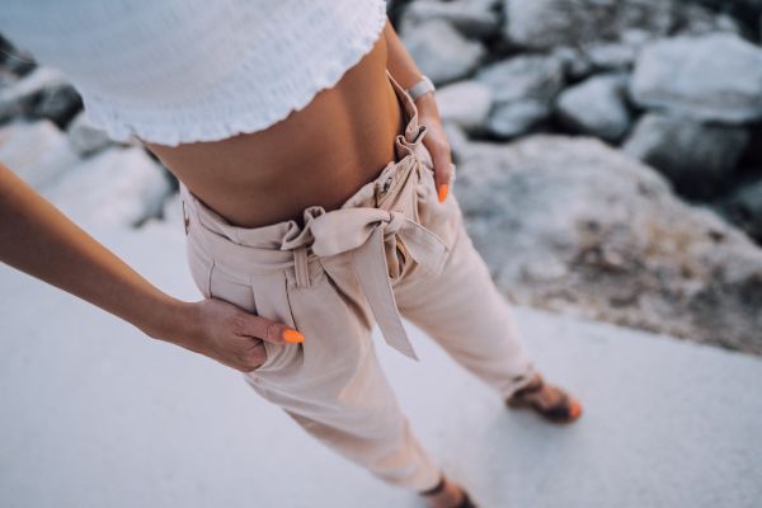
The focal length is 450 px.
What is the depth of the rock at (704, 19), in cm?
257.6
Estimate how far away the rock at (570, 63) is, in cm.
256.4
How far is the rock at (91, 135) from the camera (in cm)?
277.1
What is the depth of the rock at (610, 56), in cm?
250.8
